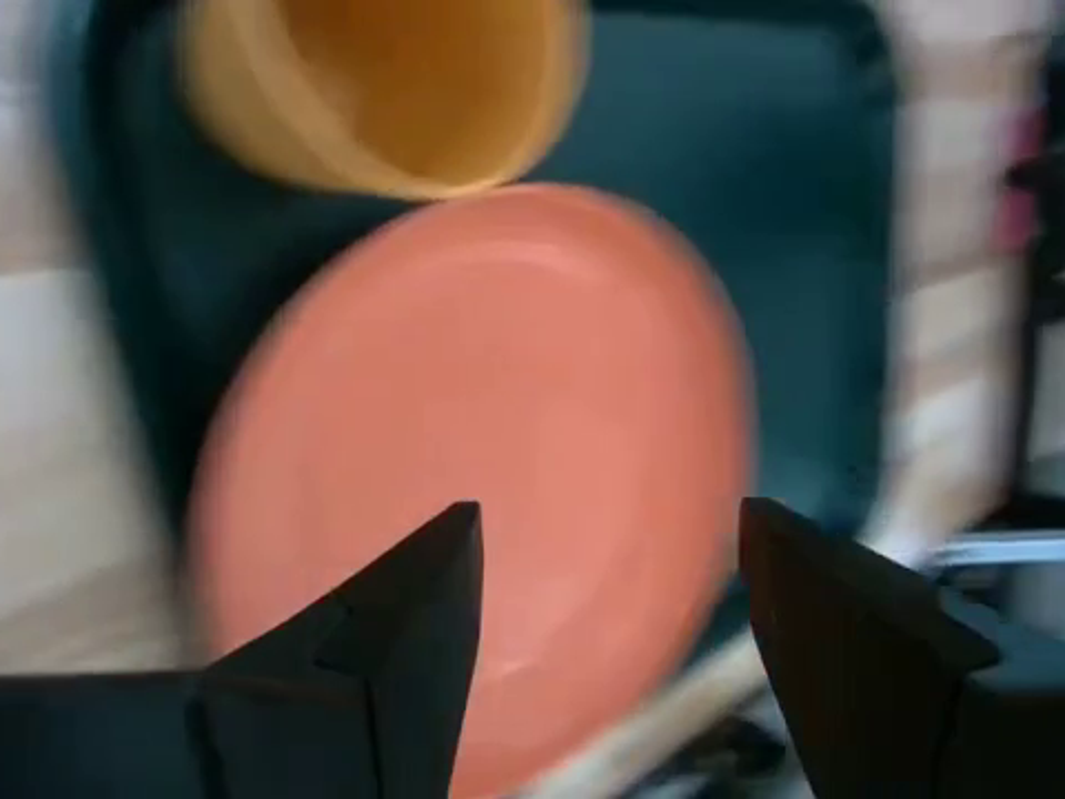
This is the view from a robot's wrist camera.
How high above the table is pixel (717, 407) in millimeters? around 23 millimeters
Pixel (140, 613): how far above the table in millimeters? around 0 millimeters
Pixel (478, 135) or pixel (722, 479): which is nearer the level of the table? pixel (722, 479)
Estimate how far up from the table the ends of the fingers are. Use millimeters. around 178 millimeters
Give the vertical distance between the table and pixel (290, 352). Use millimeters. around 17 millimeters
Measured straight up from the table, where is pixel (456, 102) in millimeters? around 72 millimeters
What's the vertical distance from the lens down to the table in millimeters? around 256 millimeters
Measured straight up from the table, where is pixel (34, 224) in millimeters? around 0 millimeters
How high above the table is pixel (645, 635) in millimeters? around 19 millimeters
